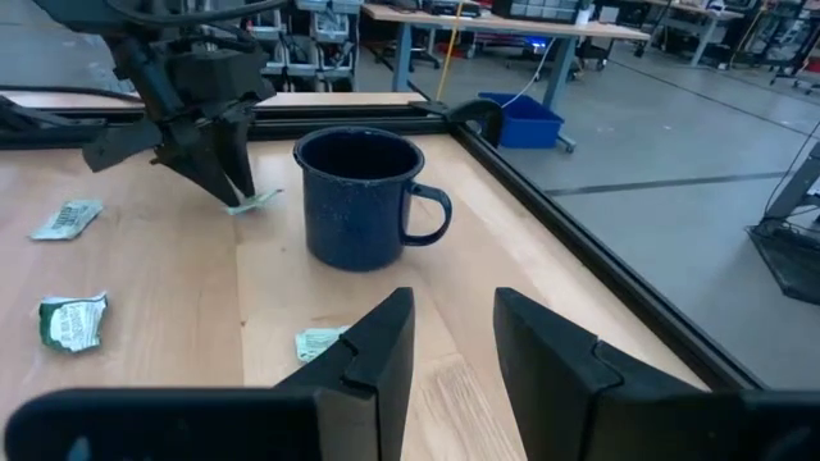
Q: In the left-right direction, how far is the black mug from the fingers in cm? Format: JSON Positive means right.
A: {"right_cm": -4.7}
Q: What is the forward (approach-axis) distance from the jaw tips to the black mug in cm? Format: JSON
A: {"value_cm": 19.3}
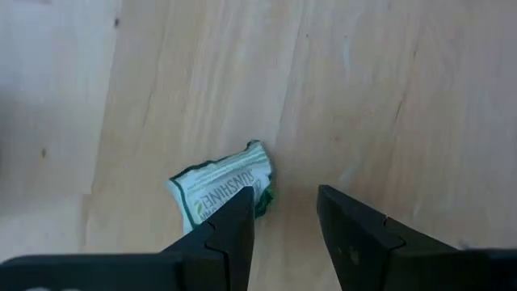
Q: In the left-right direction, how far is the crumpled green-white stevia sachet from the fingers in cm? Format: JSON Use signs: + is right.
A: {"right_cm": -2.7}
